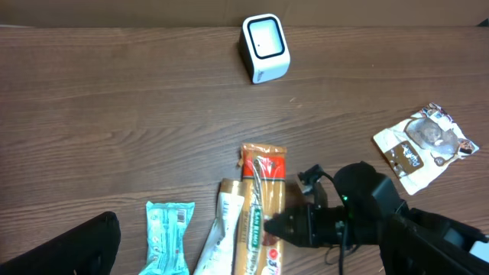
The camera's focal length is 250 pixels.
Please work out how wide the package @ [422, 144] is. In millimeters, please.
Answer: Roughly 144 mm
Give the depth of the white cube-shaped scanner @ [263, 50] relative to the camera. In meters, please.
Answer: Roughly 0.530 m
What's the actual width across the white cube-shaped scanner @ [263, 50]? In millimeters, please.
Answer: Roughly 101 mm
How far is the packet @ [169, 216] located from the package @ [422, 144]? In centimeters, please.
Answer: Roughly 58.6 cm
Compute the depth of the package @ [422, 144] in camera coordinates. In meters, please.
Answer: Roughly 0.583 m
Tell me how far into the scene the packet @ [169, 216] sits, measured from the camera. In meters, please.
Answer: Roughly 0.439 m
